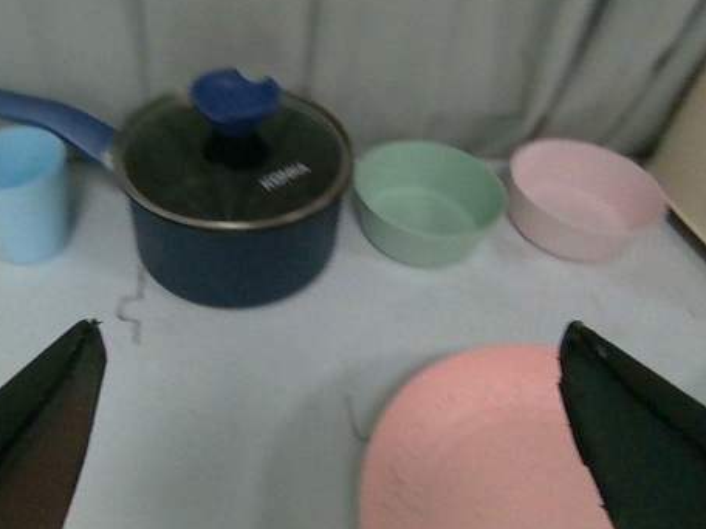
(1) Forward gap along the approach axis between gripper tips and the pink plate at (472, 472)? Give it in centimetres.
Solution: 14.4
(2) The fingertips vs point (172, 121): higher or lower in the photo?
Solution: lower
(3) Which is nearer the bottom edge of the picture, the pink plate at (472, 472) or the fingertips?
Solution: the pink plate at (472, 472)
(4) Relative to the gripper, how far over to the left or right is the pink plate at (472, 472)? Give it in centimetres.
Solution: 11.0 to the right
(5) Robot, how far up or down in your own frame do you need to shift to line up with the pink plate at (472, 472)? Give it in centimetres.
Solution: 23.8 down
